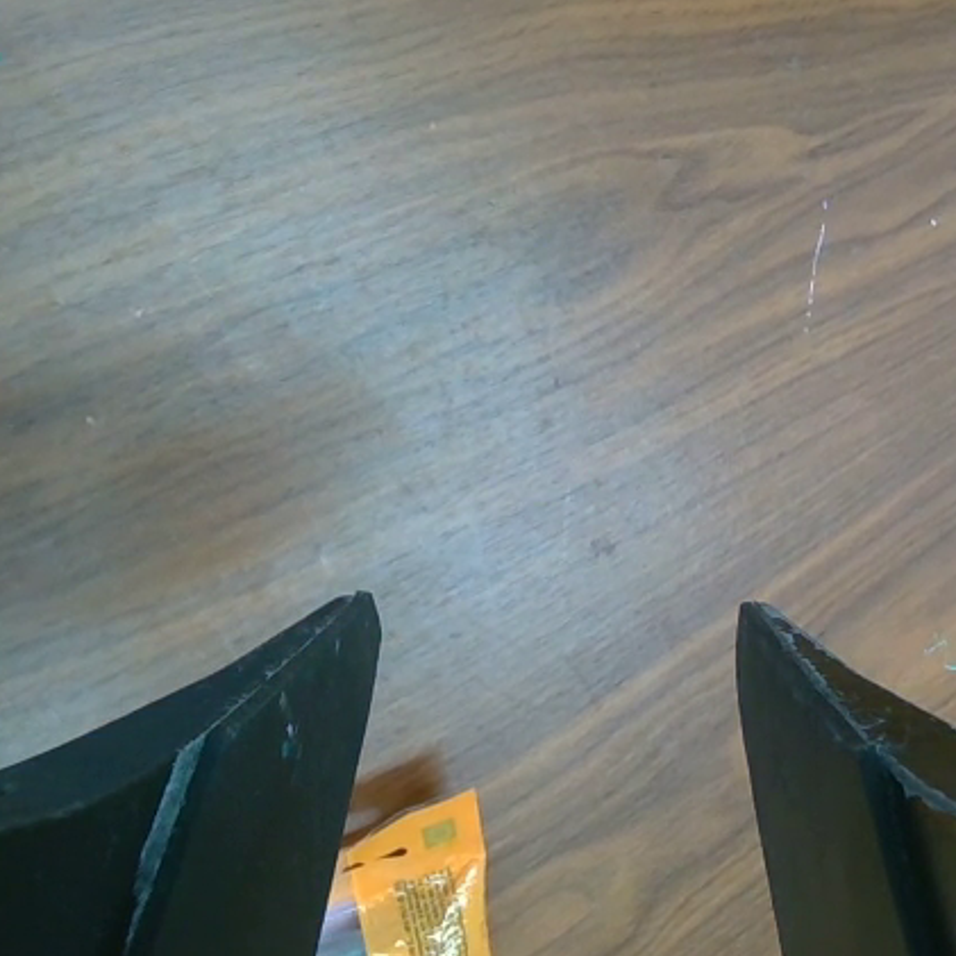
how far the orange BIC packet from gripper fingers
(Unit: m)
about 0.137 m
